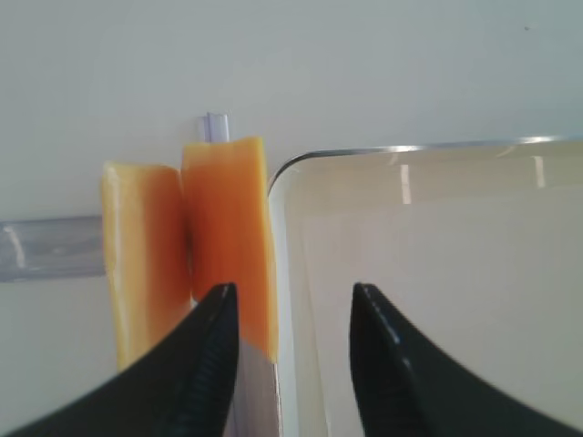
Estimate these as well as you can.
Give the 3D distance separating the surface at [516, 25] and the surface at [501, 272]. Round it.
It's about 0.13 metres.
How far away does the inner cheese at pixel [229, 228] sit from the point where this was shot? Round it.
0.18 metres or so.
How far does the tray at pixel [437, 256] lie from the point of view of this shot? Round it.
Maybe 0.25 metres.
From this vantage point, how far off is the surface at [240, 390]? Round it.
It's 0.26 metres away.
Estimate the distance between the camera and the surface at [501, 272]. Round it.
About 0.25 metres.
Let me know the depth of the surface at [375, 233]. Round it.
The depth is 0.25 metres.
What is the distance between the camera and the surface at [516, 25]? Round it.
It's about 0.23 metres away.
